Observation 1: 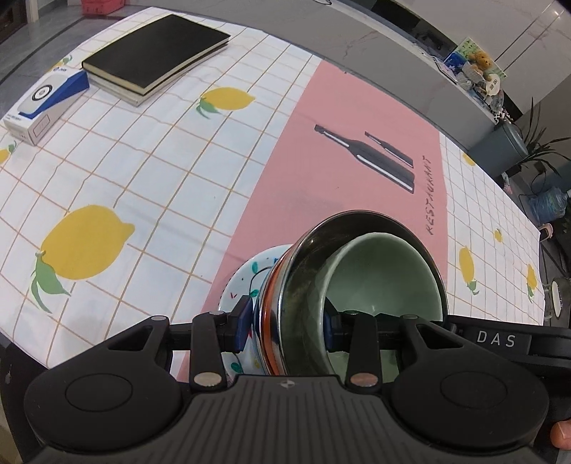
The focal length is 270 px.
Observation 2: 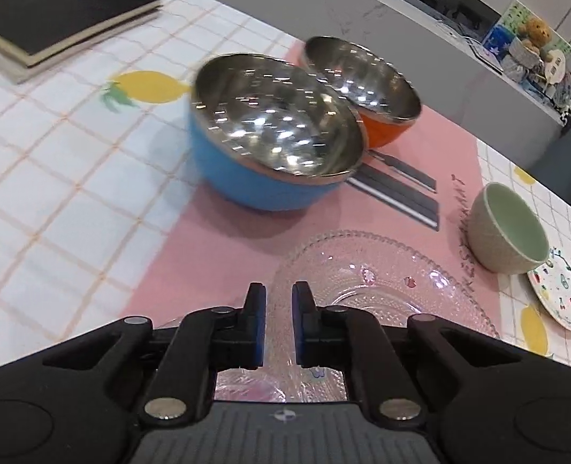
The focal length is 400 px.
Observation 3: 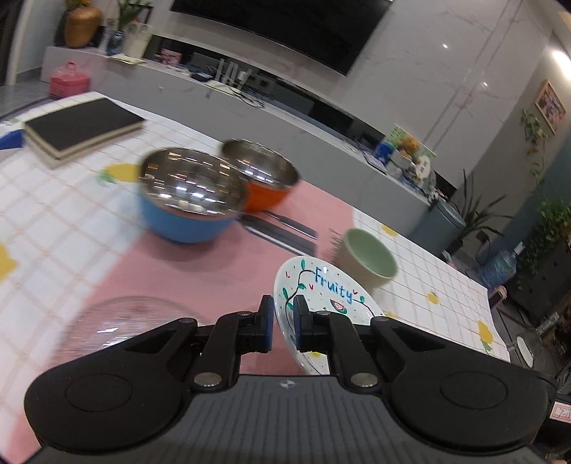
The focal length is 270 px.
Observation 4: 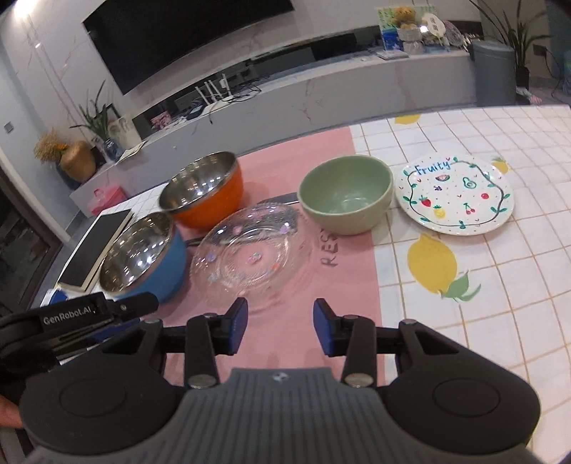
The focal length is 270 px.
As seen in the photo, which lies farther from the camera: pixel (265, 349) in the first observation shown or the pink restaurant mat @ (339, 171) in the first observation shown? Probably the pink restaurant mat @ (339, 171) in the first observation shown.
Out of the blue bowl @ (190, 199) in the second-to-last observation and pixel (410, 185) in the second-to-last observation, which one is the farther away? It's pixel (410, 185) in the second-to-last observation.
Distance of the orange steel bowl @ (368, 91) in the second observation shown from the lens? It's 39.3 cm away.
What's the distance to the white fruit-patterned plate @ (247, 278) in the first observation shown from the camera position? The depth is 20.8 cm.
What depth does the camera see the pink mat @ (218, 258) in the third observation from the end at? Roughly 27.2 cm.
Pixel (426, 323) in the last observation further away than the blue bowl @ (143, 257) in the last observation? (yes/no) No
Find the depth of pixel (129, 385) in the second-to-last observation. Looks like 5.1 cm.
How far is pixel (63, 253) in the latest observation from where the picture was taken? 175.9 cm.
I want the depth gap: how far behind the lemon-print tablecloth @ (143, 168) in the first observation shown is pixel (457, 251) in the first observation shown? About 11.9 cm.
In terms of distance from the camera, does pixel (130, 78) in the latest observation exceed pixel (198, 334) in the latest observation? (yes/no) Yes
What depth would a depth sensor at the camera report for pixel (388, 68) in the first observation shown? Its depth is about 114.4 cm.
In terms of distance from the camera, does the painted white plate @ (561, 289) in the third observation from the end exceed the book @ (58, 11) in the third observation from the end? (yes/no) Yes
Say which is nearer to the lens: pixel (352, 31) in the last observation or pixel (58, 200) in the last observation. Pixel (352, 31) in the last observation is in front.
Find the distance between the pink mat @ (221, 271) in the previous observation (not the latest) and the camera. Somewhere near 28.2 cm.
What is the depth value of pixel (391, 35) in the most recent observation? Depth: 106.7 cm.
